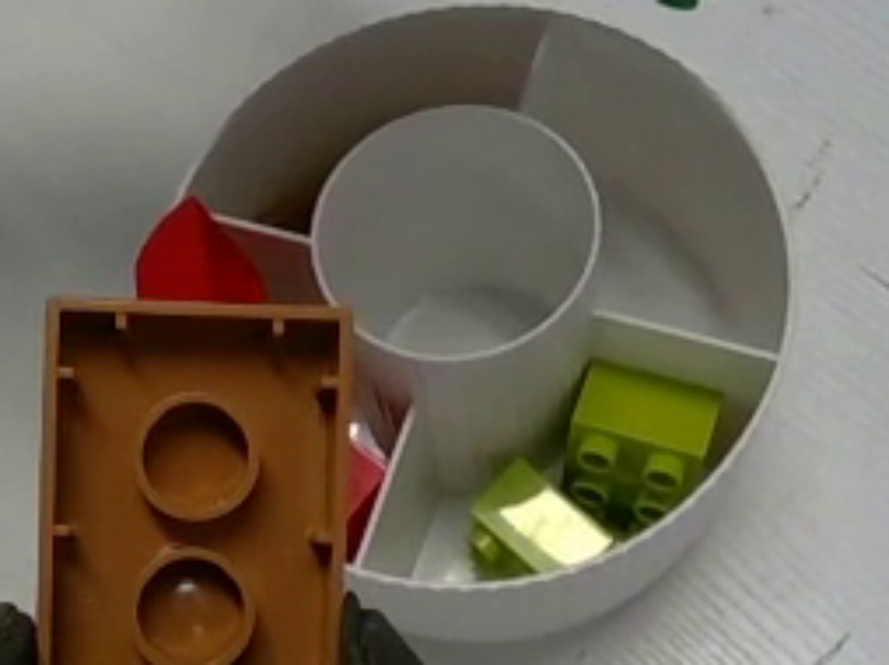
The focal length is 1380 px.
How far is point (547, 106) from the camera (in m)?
0.35
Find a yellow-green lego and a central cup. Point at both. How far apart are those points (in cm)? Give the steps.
Yellow-green lego: at (642, 435), depth ≈ 31.7 cm
Central cup: at (453, 225), depth ≈ 34.5 cm
Difference across the image ≈ 6.7 cm
Depth difference = 34.5 - 31.7 = 2.8 cm
Distance = sqrt(difference across the image^2 + depth difference^2) = sqrt(6.7^2 + 2.8^2) = 7.3 cm
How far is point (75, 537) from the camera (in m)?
0.14
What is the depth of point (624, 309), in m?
0.39
